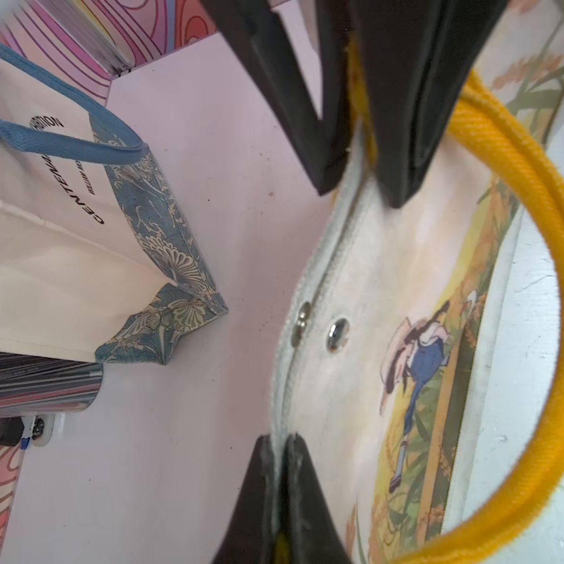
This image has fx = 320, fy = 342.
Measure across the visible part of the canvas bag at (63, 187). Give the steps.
Actual span: about 27.8 cm
Edges: (44, 356), (75, 88)
Span in pixels = sqrt((75 - 44)^2 + (356 - 88)^2) = 270 px
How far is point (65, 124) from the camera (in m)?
0.389
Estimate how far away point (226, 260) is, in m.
0.406
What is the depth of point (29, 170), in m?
0.239
